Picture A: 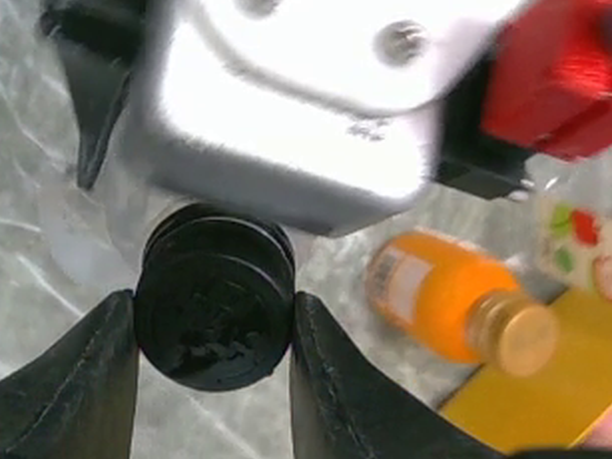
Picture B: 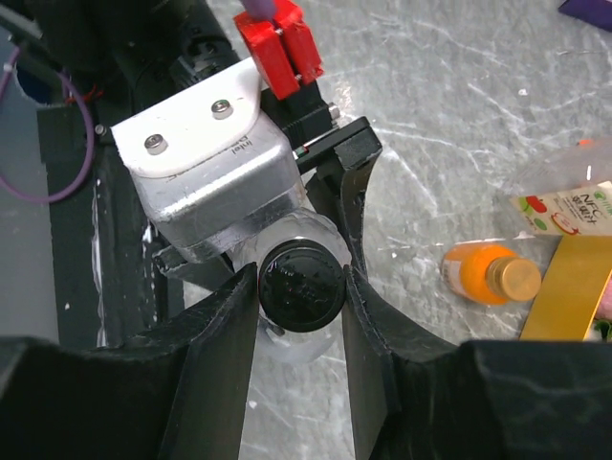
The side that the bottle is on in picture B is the right.
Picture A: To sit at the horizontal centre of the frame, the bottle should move left.
